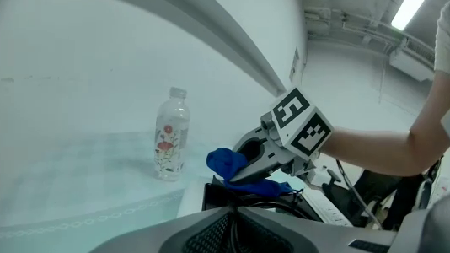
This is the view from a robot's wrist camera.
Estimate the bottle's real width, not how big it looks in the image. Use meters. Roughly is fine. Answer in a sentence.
Measured across, the bottle comes to 0.07 m.
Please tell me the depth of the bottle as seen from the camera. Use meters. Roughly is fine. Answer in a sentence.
From where the picture was taken, the bottle is about 0.26 m away.
